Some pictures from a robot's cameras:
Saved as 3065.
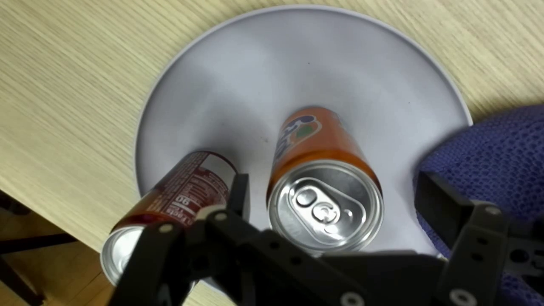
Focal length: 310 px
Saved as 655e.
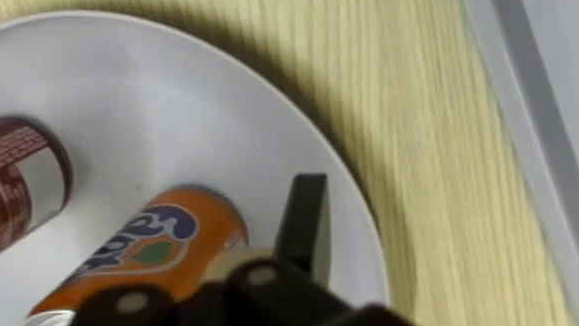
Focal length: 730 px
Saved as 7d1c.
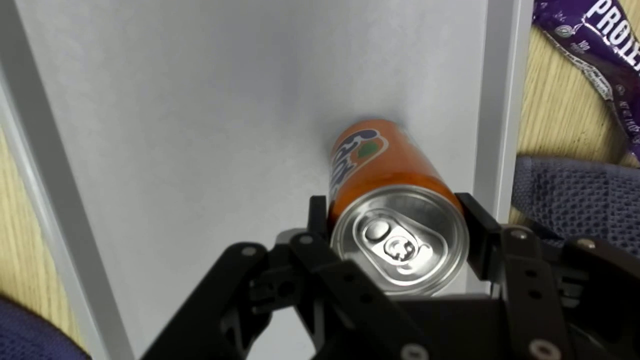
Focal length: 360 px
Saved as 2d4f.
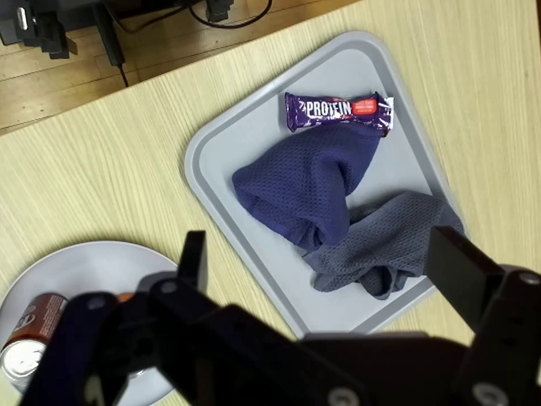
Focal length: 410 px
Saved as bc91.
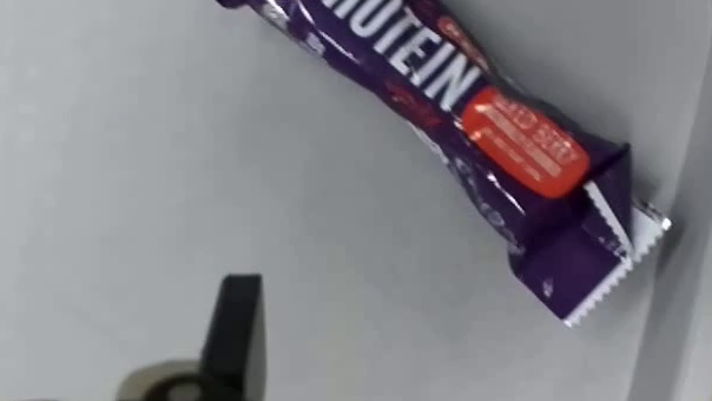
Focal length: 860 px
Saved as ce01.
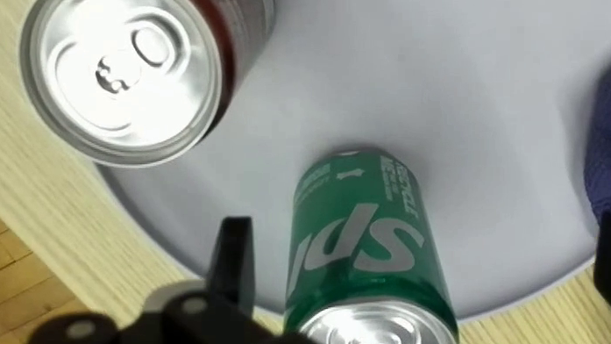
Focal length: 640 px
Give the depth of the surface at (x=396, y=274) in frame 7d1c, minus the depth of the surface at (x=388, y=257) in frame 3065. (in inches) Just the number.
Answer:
2.2
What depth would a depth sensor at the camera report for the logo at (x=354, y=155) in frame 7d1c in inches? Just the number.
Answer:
7.0
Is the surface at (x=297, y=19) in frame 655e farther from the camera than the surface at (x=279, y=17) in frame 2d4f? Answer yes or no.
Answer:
No.
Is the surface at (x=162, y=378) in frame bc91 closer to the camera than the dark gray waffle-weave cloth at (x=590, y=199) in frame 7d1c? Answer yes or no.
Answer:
Yes.
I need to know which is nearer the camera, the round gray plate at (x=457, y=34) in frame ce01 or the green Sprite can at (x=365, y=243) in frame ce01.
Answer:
green Sprite can
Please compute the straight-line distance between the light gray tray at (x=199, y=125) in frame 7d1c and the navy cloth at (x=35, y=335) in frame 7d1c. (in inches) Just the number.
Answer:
7.8
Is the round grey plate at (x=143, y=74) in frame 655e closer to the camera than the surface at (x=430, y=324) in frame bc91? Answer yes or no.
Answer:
No.
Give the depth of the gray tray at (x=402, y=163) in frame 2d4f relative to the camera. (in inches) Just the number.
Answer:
23.6
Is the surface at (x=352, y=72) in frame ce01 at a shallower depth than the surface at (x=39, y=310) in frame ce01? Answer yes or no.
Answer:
Yes.
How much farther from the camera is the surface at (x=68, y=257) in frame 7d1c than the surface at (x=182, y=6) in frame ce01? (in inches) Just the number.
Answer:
3.0
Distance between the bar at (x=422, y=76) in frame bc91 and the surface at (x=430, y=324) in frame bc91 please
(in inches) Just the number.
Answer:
3.2
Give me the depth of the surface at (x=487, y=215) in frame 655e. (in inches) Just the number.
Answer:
12.7
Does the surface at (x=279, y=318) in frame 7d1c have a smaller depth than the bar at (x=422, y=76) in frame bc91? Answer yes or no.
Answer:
No.
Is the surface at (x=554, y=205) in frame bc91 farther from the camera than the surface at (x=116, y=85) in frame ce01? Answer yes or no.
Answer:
Yes.
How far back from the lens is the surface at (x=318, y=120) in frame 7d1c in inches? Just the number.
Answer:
9.2
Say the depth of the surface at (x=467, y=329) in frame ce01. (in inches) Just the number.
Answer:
12.8
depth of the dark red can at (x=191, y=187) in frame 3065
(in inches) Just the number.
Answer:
7.8
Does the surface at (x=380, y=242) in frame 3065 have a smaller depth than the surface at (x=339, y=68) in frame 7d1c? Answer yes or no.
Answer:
No.
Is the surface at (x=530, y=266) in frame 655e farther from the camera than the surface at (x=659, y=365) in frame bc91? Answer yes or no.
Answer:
Yes.
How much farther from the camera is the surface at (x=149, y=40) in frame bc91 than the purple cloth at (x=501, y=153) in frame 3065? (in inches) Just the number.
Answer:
2.8
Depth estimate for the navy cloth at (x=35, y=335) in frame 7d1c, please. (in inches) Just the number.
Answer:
10.3
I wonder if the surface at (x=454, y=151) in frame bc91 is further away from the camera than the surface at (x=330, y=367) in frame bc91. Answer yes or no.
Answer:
No.
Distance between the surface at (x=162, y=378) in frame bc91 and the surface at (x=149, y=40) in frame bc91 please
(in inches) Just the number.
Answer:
7.2
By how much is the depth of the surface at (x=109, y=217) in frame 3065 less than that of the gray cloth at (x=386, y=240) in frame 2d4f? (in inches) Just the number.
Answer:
10.1
